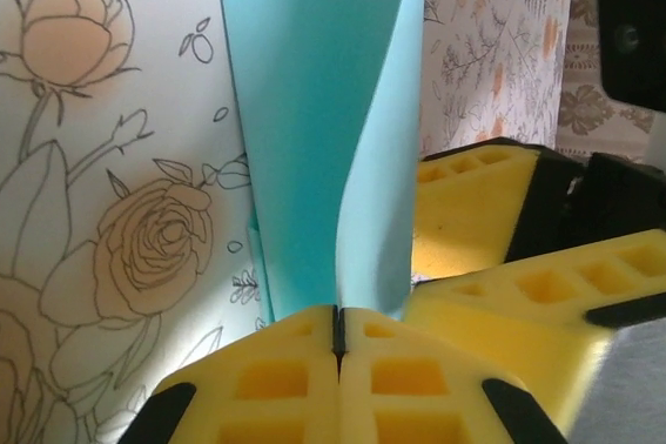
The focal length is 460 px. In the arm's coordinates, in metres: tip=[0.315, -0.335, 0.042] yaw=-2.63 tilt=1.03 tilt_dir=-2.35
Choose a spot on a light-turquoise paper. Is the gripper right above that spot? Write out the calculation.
Light-turquoise paper: pixel (323, 15)
Spot straight below the gripper: (243, 298)
Offset right in the picture ≈ 0.021 m
Offset up in the picture ≈ 0.064 m
Picture right, in the arm's axes = (cos(yaw), sin(yaw)) = (cos(-2.63), sin(-2.63)) = (-0.872, -0.490)
Picture up, in the arm's axes = (-sin(yaw), cos(yaw)) = (0.490, -0.872)
Move = offset right · picture right + offset up · picture up = 0.021 · (-0.872, -0.490) + 0.064 · (0.490, -0.872) = (0.013, -0.066) m
Target = tip + move = (0.315, -0.335) + (0.013, -0.066) = (0.328, -0.401) m
Length of the move = √(0.013² + (-0.066)²) = 0.067 m
Lined up (within 0.02 m)? 0.067 ≥ 0.02, so no
